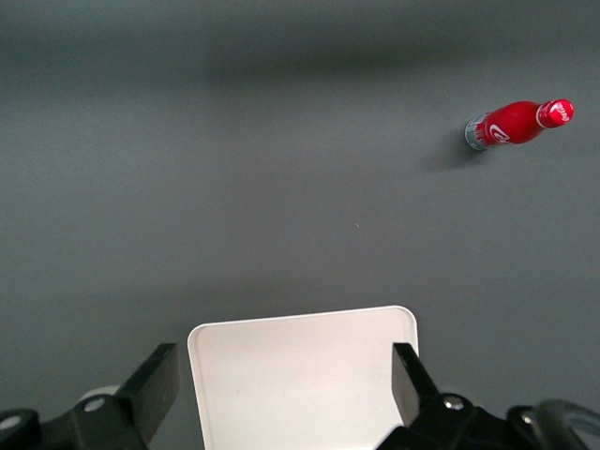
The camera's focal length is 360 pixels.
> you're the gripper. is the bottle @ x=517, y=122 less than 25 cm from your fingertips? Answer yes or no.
no
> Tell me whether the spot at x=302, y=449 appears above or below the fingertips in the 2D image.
below
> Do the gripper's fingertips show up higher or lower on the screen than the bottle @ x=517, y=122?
lower
